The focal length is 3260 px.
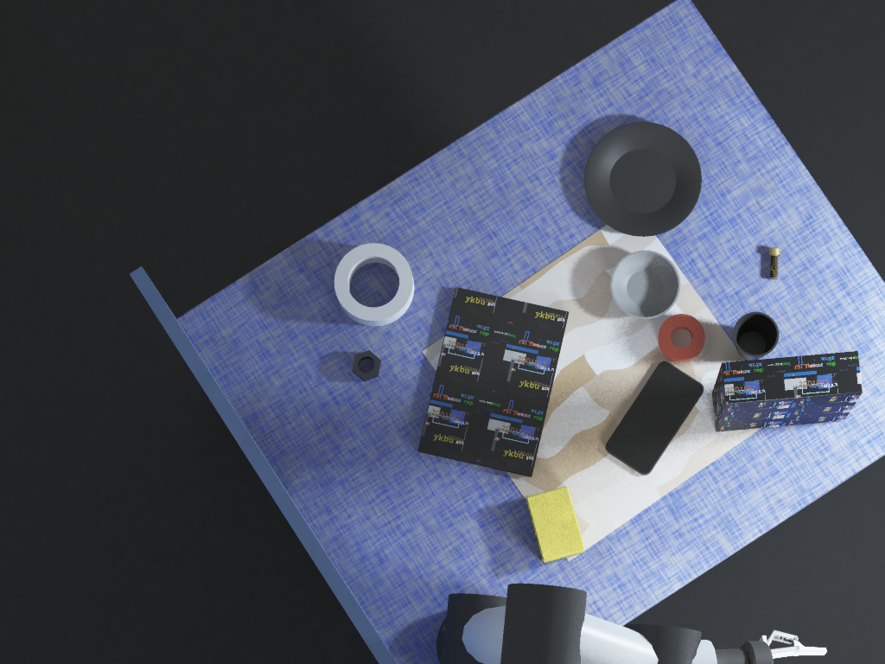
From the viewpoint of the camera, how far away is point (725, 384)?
14.720ft

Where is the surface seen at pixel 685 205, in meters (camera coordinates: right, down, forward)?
(0.359, -0.187, 4.801)

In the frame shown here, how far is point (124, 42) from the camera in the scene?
5620 mm

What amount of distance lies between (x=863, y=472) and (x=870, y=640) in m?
0.280

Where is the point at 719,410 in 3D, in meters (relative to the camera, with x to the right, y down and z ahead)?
(0.394, 0.111, 4.631)

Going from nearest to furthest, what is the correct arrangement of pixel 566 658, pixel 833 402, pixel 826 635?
1. pixel 566 658
2. pixel 833 402
3. pixel 826 635

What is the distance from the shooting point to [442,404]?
4.768 m

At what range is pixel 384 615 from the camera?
15.520 feet

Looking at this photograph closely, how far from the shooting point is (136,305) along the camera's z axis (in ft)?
18.183

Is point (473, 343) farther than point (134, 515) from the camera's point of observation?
No

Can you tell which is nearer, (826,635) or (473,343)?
(473,343)

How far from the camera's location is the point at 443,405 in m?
4.768

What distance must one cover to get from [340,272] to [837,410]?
751 millimetres

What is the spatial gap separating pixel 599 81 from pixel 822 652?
37.17 inches

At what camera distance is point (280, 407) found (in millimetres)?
4786

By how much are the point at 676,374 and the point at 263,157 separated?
1100 mm

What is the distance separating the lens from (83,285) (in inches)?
218.54

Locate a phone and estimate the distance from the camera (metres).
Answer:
(654,418), 4.757 metres
